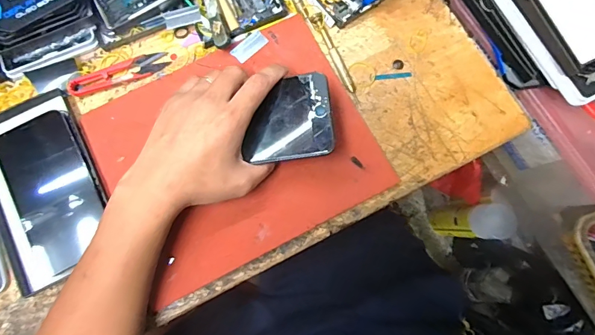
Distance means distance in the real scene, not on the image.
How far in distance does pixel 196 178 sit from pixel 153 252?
67 millimetres

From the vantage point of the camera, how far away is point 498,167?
590 millimetres

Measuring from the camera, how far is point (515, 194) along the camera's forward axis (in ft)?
1.945

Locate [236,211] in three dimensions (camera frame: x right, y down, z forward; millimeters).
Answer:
(-58, 40, 376)

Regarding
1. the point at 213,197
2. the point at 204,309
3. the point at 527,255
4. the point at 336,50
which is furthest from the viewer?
the point at 527,255

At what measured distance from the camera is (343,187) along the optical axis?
0.391 metres

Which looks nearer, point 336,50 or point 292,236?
point 292,236

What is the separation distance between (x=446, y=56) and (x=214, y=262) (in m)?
0.313

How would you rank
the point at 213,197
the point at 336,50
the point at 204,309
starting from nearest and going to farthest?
the point at 213,197 → the point at 336,50 → the point at 204,309

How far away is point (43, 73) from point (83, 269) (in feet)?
0.698

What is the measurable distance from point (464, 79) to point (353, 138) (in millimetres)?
135

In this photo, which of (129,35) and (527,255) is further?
(527,255)

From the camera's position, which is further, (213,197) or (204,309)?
(204,309)

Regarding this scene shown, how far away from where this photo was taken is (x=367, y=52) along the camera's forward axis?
1.389ft

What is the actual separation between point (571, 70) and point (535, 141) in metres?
0.140

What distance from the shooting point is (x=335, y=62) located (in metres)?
0.417

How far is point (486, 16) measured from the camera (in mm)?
440

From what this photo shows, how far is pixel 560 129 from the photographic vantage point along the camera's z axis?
45.7 cm

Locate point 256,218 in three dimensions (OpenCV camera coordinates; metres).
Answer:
(-0.039, 0.046, 0.377)

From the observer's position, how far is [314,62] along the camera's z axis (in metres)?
0.414

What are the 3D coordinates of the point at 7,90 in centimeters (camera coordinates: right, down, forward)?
(-29.9, -7.9, 38.3)

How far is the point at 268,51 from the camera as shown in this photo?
0.410 meters

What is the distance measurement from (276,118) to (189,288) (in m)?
0.171
